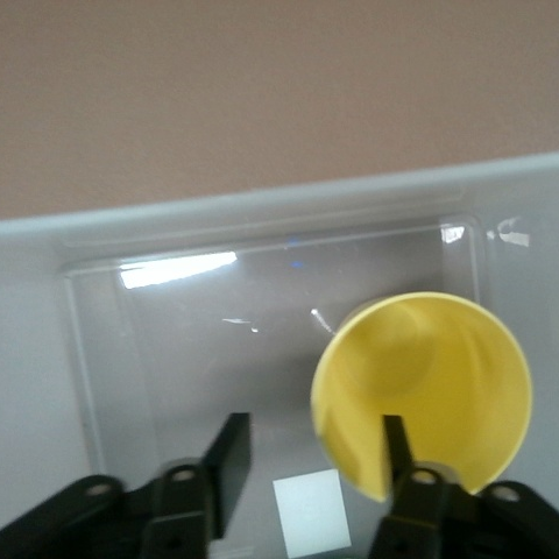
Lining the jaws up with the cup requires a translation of 5.4 cm right and 0.8 cm up.
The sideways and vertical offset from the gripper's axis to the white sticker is 0.7 cm left and 6.9 cm down.
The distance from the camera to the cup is 22.1 cm.
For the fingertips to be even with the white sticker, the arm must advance 7.4 cm.
